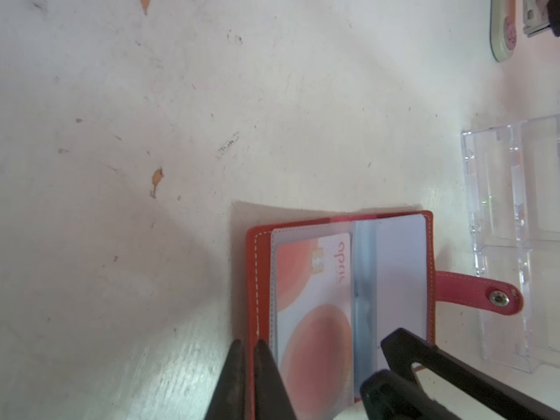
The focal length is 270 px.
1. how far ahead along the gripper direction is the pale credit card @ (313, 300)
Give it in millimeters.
37
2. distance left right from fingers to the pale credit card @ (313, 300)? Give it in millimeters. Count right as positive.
+32
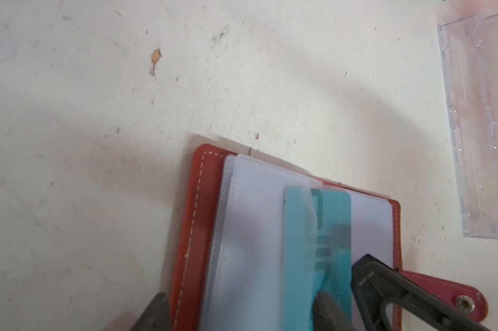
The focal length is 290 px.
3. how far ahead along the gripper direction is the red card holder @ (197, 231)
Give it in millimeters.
26
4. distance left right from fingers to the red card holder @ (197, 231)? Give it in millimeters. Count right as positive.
-16
